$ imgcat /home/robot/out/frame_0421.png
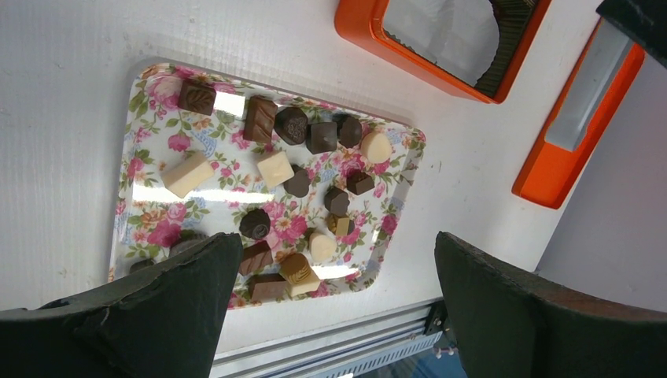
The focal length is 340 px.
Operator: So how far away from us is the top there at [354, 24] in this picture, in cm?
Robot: Around 27.2 centimeters.
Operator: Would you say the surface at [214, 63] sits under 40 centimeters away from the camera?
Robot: yes
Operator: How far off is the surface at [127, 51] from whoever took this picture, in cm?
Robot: 22.3 centimeters from the camera.
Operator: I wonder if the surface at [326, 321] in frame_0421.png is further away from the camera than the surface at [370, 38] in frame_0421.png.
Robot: yes
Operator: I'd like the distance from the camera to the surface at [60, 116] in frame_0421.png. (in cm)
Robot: Somewhere near 21.7 centimeters.
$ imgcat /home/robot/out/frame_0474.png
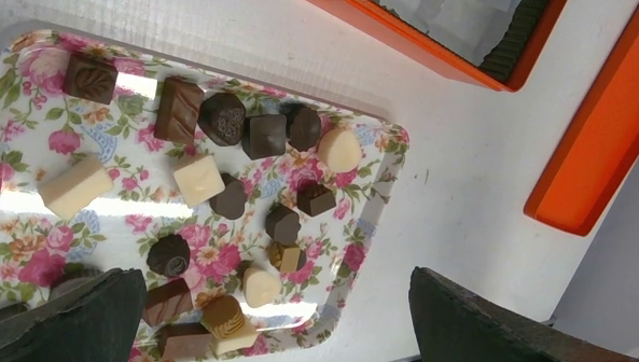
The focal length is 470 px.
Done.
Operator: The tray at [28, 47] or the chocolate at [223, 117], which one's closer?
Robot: The tray is closer.
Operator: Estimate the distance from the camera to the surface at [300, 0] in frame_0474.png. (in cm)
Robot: Its depth is about 30.3 centimeters.
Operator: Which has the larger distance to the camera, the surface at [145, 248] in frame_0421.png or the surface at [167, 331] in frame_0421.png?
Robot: That's the surface at [145, 248] in frame_0421.png.
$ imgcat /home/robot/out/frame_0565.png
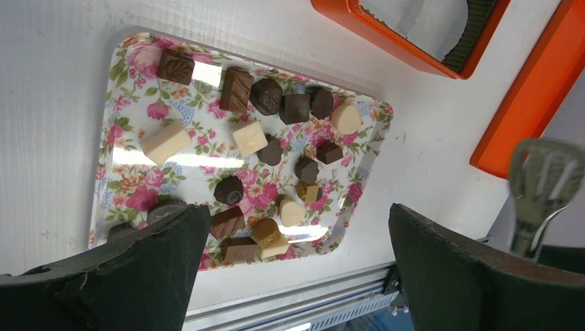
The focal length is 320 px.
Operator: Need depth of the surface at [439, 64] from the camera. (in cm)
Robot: Depth: 32.0 centimeters.
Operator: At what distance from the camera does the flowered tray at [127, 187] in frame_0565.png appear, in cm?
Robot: Approximately 26.5 centimeters.
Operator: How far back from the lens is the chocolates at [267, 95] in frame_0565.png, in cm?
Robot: The chocolates at [267, 95] in frame_0565.png sits about 27.9 centimeters away.
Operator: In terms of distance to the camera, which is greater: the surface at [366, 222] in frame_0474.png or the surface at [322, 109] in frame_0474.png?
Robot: The surface at [366, 222] in frame_0474.png sits farther back.
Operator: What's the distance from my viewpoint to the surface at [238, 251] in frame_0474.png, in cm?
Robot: It's roughly 34.6 centimeters from the lens.
